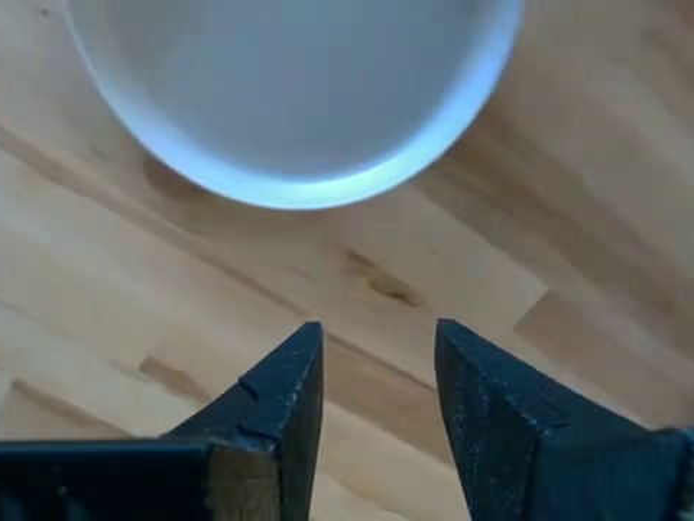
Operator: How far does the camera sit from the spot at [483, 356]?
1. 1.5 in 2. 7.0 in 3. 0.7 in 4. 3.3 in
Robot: 4.
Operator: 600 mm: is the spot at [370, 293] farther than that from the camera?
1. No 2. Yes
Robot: 1.
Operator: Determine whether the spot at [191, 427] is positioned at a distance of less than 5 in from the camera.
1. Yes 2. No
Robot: 1.
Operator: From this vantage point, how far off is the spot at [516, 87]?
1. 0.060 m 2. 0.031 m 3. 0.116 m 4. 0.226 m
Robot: 4.
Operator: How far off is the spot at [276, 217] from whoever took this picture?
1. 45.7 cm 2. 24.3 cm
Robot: 2.
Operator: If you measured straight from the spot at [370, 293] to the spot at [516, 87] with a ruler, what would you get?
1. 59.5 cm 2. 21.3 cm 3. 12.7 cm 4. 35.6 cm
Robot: 3.
